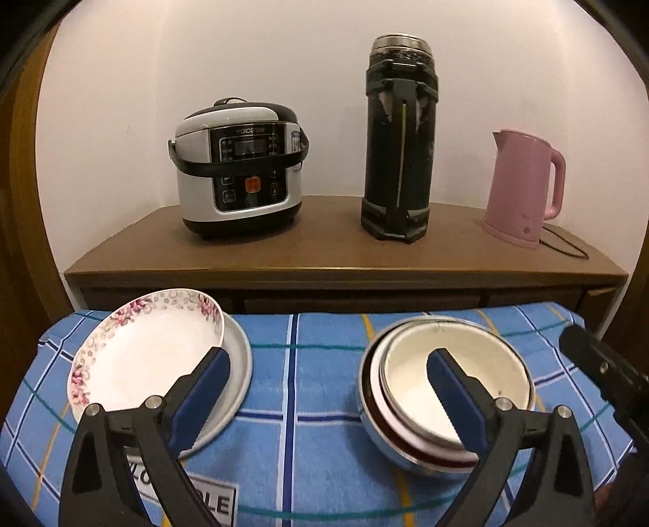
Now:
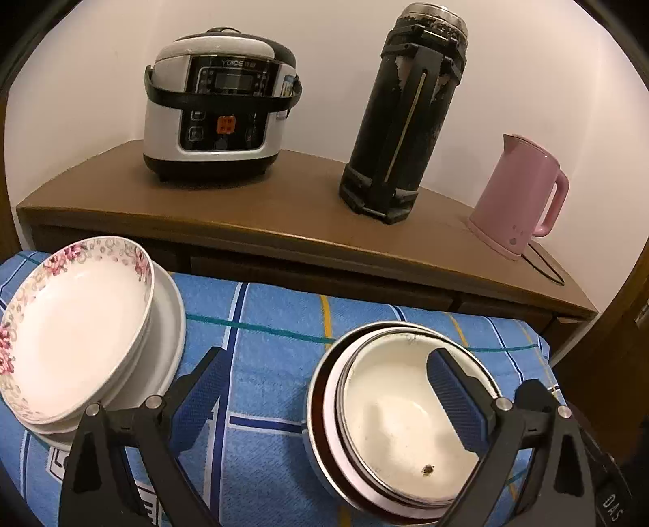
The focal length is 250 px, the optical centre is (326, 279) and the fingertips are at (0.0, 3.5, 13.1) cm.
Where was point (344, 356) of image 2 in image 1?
[380, 349]
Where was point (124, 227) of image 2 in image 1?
[177, 282]
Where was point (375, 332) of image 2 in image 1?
[403, 326]
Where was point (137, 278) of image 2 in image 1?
[204, 319]
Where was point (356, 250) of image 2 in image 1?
[384, 270]
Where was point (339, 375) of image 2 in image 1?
[379, 363]
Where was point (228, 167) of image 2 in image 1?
[262, 220]
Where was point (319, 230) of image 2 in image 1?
[350, 259]
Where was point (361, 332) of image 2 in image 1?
[392, 330]
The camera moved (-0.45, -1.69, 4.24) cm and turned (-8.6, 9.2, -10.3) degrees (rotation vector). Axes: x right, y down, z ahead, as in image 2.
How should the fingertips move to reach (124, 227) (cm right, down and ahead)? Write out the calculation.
In image 1: (177, 282)
Lens distortion: too large to triangulate
Depth by eye ≈ 19.8 cm
Right of the camera ≈ -21.7 cm
Down from the camera ≈ -5.6 cm
From the fingertips = (right, down, depth) - fingertips = (-21.7, -5.6, 19.8) - (0.0, 3.5, 13.1) = (-21.7, -9.1, 6.7) cm
Would closing now pinch that exact spot? no
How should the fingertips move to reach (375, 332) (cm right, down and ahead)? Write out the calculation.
In image 1: (403, 326)
Lens distortion: small
With the camera's turn undone = (403, 326) rotated by (8.6, -9.2, 10.3) degrees = (354, 296)
Disparity in y = 296 - 332 = -36 px
Pixels from centre = 296 - 279 = 17 px
Depth = (focal length · move down - pixels from centre · move ahead) / disparity = (250 · (-1.69) - 17 · 4.24) / (-36) = (-422.5 - 72.08) / (-36) = -494.58 / (-36) = 13.7 cm
Right of the camera = (x - centre x) · depth / focal length = (375 - 326) · 13.7 / 250 = 2.7 cm
Down from the camera = (y - centre y) · depth / focal length = (332 - 279) · 13.7 / 250 = 2.9 cm
From the fingertips = (right, down, depth) - fingertips = (2.7, 2.9, 13.7) - (0.0, 3.5, 13.1) = (2.7, -0.6, 0.6) cm
Would closing now pinch that exact spot? maybe
